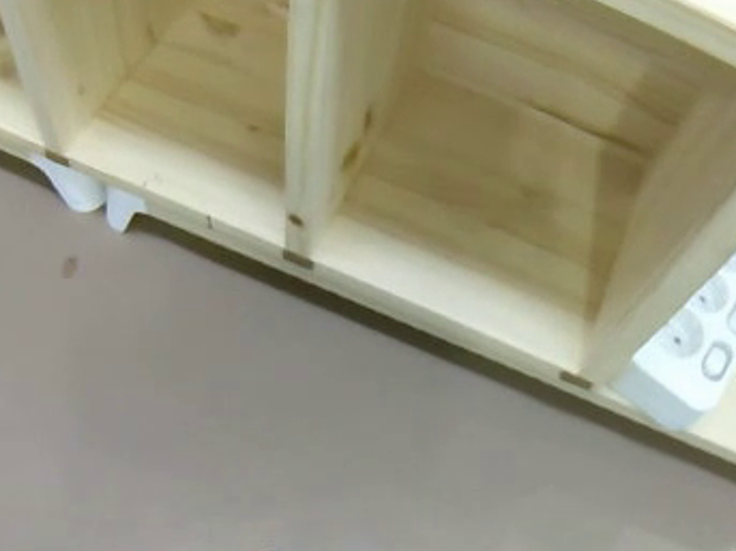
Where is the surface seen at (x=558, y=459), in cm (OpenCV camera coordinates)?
(12.8, 12.4, 50.4)

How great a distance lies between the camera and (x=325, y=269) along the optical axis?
484 millimetres

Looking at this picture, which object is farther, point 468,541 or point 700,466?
point 700,466

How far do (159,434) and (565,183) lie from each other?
0.322 metres

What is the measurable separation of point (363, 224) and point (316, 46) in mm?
184

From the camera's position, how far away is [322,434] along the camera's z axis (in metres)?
0.499

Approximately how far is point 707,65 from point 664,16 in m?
0.239

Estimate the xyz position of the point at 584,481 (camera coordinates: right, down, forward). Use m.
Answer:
(0.145, 0.138, 0.498)

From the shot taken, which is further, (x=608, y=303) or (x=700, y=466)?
(x=700, y=466)

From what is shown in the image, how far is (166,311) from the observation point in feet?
1.744

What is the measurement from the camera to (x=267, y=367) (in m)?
0.519

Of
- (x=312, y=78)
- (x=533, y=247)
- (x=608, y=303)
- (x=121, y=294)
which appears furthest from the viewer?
(x=121, y=294)

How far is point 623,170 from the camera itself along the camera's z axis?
0.538m

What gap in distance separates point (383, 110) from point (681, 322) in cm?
23.6

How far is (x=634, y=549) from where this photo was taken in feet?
1.562

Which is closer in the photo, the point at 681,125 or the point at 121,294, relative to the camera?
the point at 681,125

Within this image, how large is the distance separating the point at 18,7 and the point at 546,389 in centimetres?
41.9

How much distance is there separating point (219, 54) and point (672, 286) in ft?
1.213

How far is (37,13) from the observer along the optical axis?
409 millimetres

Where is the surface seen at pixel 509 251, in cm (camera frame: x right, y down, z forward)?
(9.1, -1.6, 49.8)

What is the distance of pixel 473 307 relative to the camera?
0.476 metres

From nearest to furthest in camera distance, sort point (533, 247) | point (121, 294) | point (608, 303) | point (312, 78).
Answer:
point (312, 78)
point (608, 303)
point (533, 247)
point (121, 294)

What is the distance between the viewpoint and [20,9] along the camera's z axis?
15.46 inches
